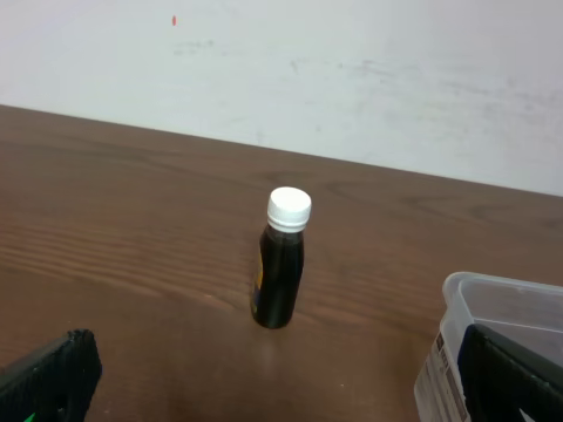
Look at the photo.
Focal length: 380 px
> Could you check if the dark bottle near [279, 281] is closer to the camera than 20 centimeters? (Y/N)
N
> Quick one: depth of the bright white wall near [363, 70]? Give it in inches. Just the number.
21.6
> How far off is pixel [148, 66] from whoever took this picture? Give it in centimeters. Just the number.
56.9
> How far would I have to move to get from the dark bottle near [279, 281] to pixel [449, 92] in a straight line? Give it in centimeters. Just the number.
42.8
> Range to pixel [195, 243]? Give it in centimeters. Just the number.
38.9
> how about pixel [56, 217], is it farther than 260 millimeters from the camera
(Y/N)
Y
